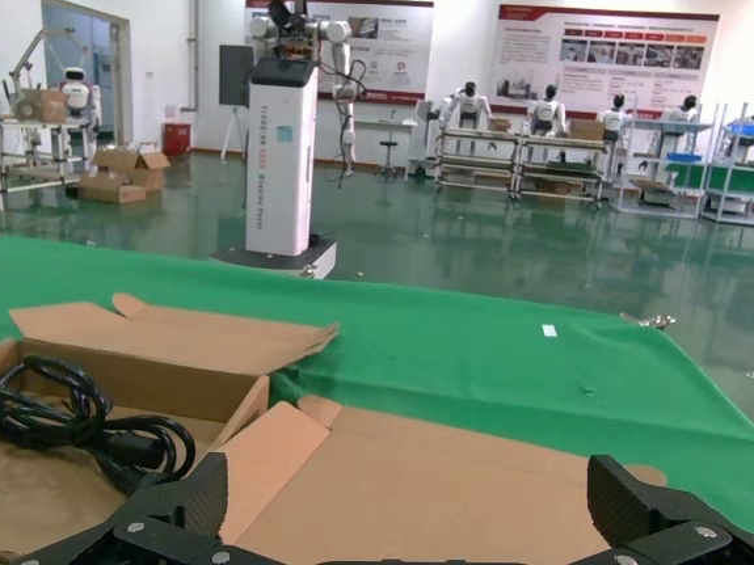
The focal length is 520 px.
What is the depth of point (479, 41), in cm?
626.0
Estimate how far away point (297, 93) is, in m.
2.46
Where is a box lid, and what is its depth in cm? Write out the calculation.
Position in the image: (224, 342)
Endpoints: (14, 309), (312, 353)
Size in pixels = sqrt((312 - 14)^2 + (353 - 309)^2) = 301 px
True size ≈ 32.7 cm
Distance = focal length * true size / size in pixels = 520 * 32.7 / 301 = 56.5 cm
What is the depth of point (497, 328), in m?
0.70
